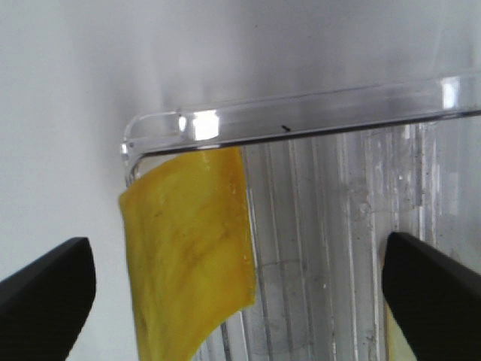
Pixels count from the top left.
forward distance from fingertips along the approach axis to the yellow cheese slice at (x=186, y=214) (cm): 4
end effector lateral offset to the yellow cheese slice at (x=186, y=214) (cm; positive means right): -2
